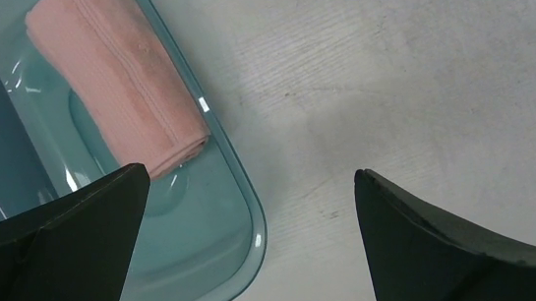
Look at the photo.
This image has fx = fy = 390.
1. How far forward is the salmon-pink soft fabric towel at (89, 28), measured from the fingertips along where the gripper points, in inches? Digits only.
7.7
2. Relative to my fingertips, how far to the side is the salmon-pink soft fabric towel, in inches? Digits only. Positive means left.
5.8
